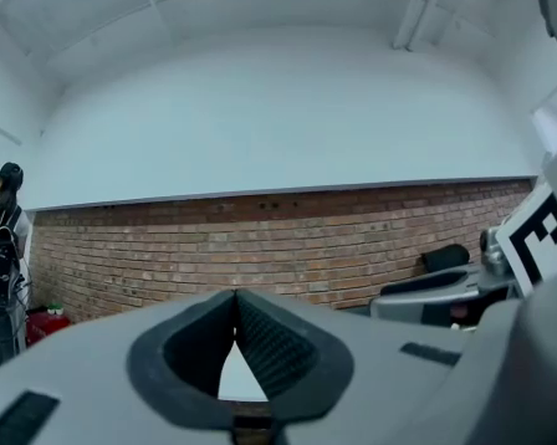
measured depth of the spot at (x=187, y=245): 0.990 m.
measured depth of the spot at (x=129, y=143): 0.928 m.
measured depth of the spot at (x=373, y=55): 1.161 m.
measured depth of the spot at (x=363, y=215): 1.095 m.
